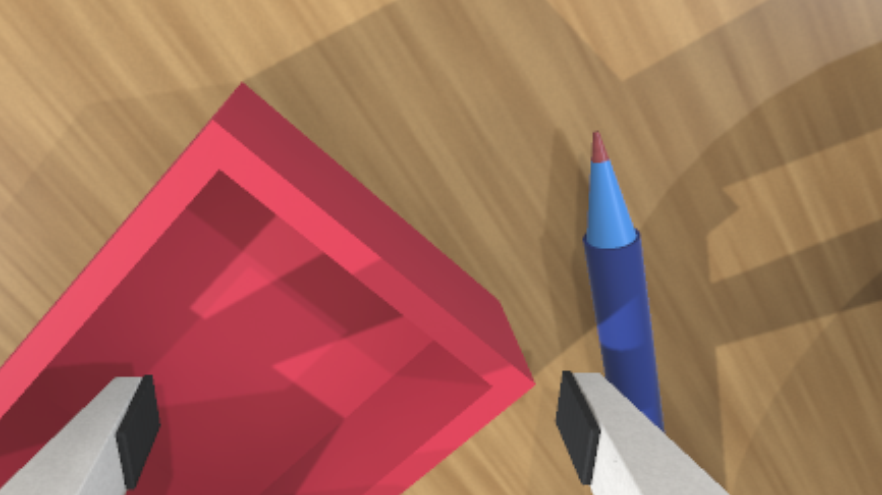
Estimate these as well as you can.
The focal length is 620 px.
**How far away along the pointing direction is the tray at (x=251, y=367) from the gripper fingertips, in millimeters?**
6

**how should u move the fingers to reach the pen at (x=620, y=292) (side, height, depth)
I need it in millimeters.**
52 right, 27 up and 1 back

**Need the left-right offset of the tray wrt the fingertips. I need it in millimeters.**
24 left

**What move in the plane at right angles to the fingers makes the tool tip face pixel (x=852, y=214) head-on, in millimeters?**
104 right and 38 up

